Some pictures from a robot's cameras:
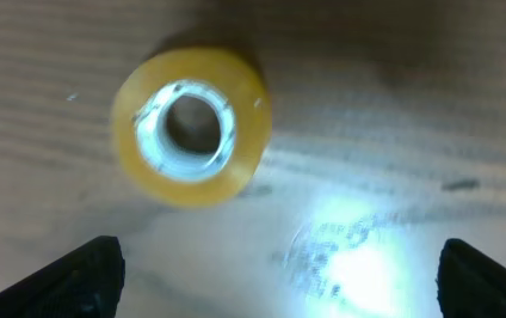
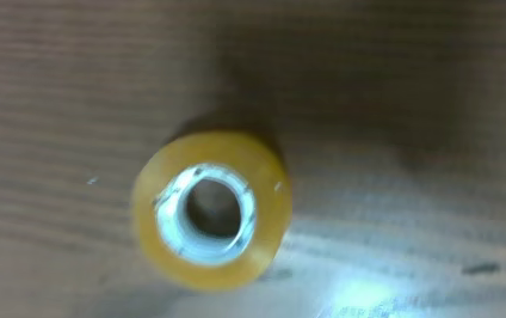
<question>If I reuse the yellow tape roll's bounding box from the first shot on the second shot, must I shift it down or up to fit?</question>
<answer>down</answer>
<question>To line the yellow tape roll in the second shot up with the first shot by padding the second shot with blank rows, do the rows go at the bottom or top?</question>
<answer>bottom</answer>
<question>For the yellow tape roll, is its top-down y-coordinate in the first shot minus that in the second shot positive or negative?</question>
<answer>negative</answer>
